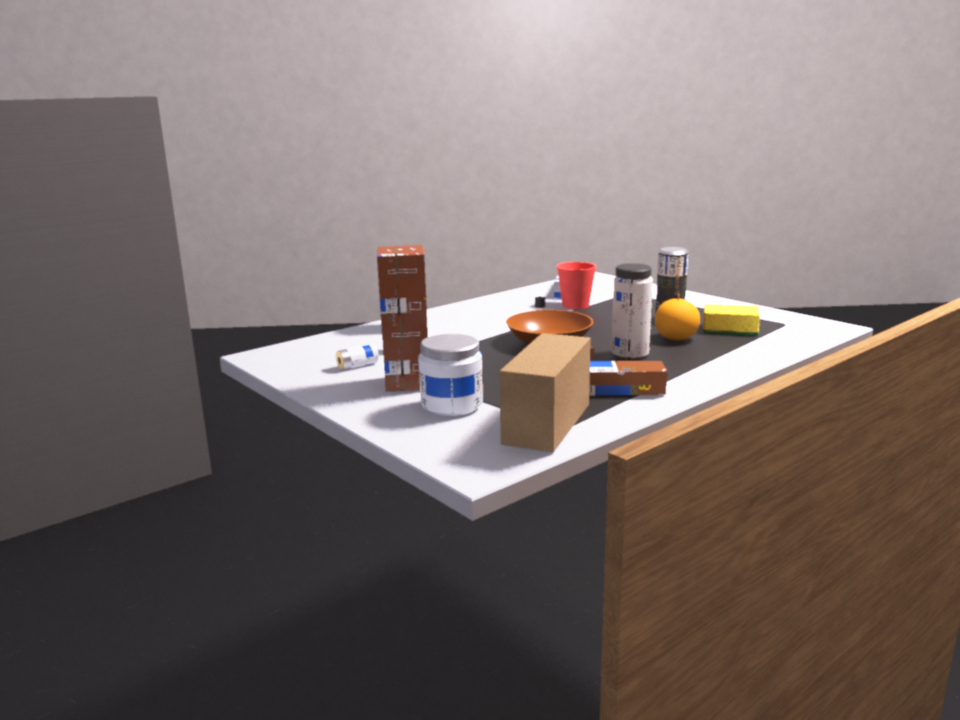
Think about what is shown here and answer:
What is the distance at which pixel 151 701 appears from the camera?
75.30 inches

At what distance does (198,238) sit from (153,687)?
10.880ft

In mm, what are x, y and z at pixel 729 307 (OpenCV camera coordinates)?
(444, -93, 1426)

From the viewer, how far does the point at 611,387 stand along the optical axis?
1.14 m

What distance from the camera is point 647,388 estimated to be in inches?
44.81

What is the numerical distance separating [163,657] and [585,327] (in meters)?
1.46

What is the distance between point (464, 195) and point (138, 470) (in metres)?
2.60

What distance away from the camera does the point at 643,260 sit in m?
4.94

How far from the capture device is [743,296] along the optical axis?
16.563 ft

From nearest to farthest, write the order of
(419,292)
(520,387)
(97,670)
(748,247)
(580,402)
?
(520,387)
(580,402)
(419,292)
(97,670)
(748,247)

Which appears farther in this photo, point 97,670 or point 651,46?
point 651,46

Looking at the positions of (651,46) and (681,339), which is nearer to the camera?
(681,339)

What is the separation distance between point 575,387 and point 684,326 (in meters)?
0.39

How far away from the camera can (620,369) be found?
44.89 inches

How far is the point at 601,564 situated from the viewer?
241.5 cm

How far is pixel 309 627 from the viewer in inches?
85.16

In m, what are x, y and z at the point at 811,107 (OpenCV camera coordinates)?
(1.941, -1.479, 4.697)
